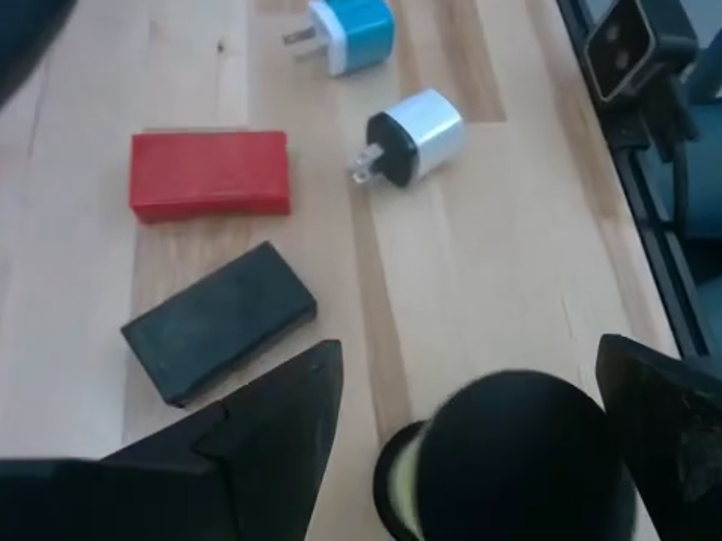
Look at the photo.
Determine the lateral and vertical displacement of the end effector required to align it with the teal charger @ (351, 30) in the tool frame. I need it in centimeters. left by 4.9 centimeters and up by 8.6 centimeters
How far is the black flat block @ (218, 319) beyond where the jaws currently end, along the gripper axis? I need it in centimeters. ~6.6 centimeters
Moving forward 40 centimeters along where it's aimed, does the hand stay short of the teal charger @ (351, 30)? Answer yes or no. no
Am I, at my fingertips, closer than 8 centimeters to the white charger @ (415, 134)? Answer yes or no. no
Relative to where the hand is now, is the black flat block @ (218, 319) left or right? left
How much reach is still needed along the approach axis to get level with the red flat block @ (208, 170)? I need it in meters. ~0.106 meters
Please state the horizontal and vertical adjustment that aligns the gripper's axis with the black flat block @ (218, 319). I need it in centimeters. left by 8.9 centimeters and down by 2.1 centimeters
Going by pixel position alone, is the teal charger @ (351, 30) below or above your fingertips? above
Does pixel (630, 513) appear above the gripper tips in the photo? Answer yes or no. no
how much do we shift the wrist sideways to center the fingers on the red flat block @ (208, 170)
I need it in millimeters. left by 103 millimeters
